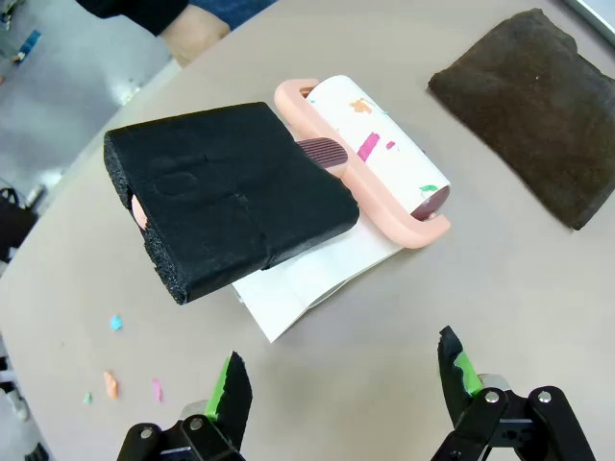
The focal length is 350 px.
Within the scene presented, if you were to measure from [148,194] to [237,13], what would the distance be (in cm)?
37.9

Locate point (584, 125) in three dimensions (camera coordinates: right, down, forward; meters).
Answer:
(0.231, -0.092, 0.214)

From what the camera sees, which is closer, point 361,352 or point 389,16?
point 361,352

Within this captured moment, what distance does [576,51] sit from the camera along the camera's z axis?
0.229 m

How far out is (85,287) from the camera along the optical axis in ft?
0.927

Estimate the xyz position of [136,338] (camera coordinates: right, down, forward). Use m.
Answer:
(-0.144, 0.087, 0.263)

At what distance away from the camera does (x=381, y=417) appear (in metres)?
0.217

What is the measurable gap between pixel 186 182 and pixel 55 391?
321 millimetres

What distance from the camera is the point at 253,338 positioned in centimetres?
24.5

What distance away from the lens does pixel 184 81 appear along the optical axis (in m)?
0.303

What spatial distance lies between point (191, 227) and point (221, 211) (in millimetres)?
13

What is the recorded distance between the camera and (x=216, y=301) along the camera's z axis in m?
0.255

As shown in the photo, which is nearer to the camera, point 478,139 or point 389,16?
point 478,139

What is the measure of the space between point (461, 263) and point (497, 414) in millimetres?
168

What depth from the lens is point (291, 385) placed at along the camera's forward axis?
0.233 m

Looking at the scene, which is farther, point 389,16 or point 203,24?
point 203,24

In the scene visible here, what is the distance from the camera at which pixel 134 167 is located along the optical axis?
11.8cm
